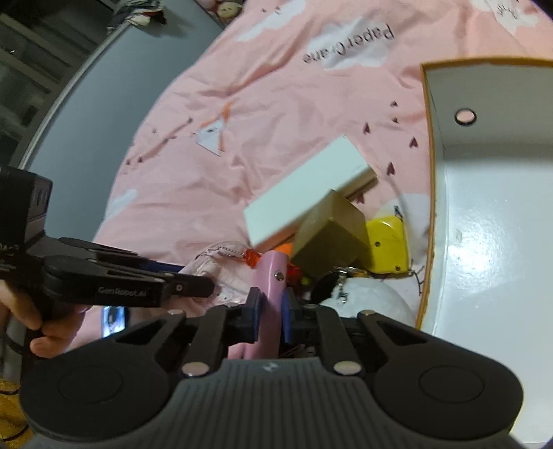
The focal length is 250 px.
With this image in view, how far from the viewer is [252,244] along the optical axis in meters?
0.293

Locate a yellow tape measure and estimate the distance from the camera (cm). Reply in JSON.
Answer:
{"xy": [387, 241], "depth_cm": 22.2}

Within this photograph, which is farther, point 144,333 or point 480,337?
point 480,337

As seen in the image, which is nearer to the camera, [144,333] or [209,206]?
[144,333]

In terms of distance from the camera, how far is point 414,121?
0.813 feet

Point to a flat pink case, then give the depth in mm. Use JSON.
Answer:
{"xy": [271, 276], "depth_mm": 136}

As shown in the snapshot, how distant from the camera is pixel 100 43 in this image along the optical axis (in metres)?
0.963

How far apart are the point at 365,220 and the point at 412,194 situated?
5.5 centimetres

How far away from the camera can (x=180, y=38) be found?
133.3 centimetres

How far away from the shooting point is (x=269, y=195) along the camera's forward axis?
1.004ft

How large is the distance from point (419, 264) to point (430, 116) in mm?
131

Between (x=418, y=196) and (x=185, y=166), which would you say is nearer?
(x=418, y=196)

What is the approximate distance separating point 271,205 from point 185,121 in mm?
315

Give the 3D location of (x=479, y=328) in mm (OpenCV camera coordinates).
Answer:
(179, 84, 160)

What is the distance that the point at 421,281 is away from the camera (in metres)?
0.205

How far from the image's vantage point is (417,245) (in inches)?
8.32

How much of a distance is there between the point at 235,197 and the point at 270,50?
31.8 cm

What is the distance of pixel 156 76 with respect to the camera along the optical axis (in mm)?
1275

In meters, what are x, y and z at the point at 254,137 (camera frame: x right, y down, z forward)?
(-0.027, -0.139, 0.364)

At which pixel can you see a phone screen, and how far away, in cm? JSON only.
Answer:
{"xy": [114, 316], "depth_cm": 26.6}
